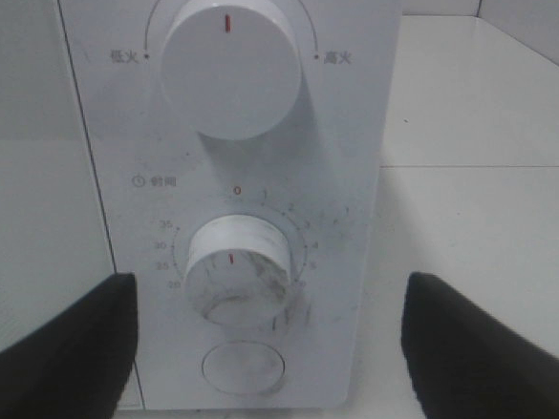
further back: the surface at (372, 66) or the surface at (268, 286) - The surface at (268, 286).
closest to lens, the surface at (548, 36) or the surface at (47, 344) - The surface at (47, 344).
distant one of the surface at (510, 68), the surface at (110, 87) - The surface at (510, 68).
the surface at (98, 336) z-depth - 9.4cm.
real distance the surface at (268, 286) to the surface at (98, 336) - 7.5cm.
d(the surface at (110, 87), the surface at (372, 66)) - 7.8cm.
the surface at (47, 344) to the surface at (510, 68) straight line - 76.8cm.
